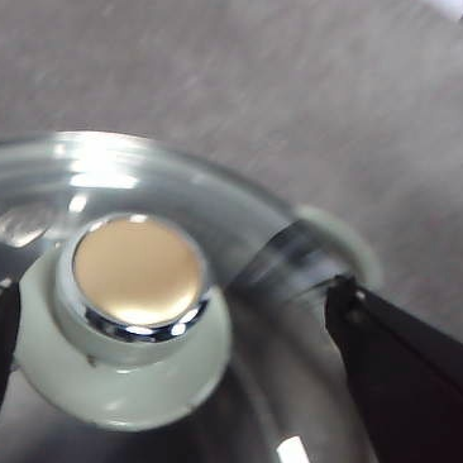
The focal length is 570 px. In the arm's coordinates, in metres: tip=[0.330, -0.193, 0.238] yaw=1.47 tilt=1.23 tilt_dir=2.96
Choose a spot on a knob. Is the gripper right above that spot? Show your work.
Knob: pixel (135, 296)
Where the gripper would land: (137, 410)
Offset right in the image ≈ -0.006 m
Offset up in the image ≈ 0.019 m
Image right, in the arm's axes = (cos(yaw), sin(yaw)) = (cos(1.47), sin(1.47)) = (0.101, 0.995)
Image up, in the arm's axes = (-sin(yaw), cos(yaw)) = (-0.995, 0.101)
Move = offset right * image right + offset up * image up = -0.006 * (0.101, 0.995) + 0.019 * (-0.995, 0.101) = (-0.020, -0.004) m
Goal = tip + move = (0.330, -0.193) + (-0.020, -0.004) = (0.310, -0.197) m
Distance to move = sqrt((-0.020)^2 + (-0.004)^2) = 0.02040 m
Lined up (within 0.02 m)? 0.02040 >= 0.02, so no
